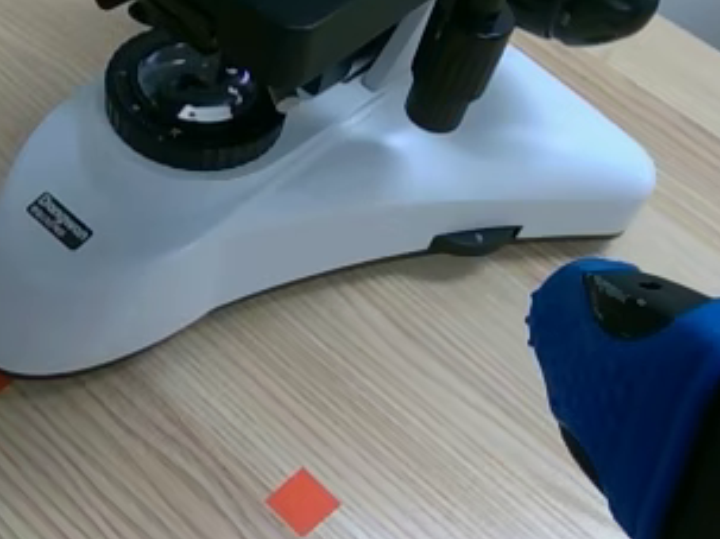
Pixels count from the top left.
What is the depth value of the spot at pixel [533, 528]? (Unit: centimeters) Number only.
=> 34.8
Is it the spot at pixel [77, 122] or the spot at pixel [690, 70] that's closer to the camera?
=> spot at pixel [77, 122]
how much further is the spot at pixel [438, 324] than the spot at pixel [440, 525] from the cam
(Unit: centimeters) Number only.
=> 5.4
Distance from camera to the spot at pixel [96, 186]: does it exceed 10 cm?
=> yes
